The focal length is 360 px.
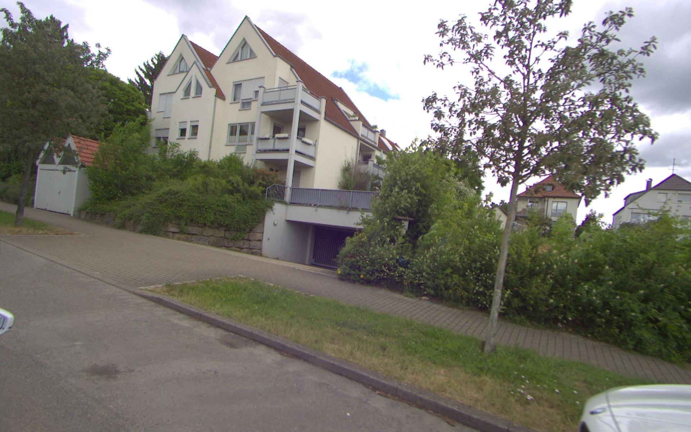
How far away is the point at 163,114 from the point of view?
90.5ft

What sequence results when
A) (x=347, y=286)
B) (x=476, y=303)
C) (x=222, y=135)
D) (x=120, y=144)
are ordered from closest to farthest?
(x=476, y=303) → (x=347, y=286) → (x=120, y=144) → (x=222, y=135)

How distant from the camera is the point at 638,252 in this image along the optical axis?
613 centimetres

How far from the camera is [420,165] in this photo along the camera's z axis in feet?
32.5

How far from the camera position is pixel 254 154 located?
20842mm

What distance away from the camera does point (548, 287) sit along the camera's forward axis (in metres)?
6.41

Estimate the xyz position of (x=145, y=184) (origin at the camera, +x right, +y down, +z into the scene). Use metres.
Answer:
(-9.95, -1.95, 17.54)

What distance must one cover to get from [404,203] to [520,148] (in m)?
4.93

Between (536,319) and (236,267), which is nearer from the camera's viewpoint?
(536,319)

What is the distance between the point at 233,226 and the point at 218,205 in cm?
113

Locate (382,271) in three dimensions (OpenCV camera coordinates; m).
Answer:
(0.85, 1.06, 8.61)

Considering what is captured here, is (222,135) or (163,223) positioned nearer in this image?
(163,223)

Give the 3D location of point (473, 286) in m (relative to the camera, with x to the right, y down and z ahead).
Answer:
(2.49, 1.14, 7.01)

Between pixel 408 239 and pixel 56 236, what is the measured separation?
10.8 meters

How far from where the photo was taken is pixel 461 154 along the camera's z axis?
4.57 metres

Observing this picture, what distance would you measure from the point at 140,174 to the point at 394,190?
12.9 metres

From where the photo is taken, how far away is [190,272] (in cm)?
796

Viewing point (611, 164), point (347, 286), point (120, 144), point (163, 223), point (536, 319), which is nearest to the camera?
point (611, 164)

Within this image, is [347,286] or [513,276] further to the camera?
[347,286]

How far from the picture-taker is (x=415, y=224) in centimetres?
1050

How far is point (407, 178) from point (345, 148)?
14.4 meters

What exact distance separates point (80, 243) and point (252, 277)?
604cm

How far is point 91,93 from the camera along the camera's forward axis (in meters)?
11.5
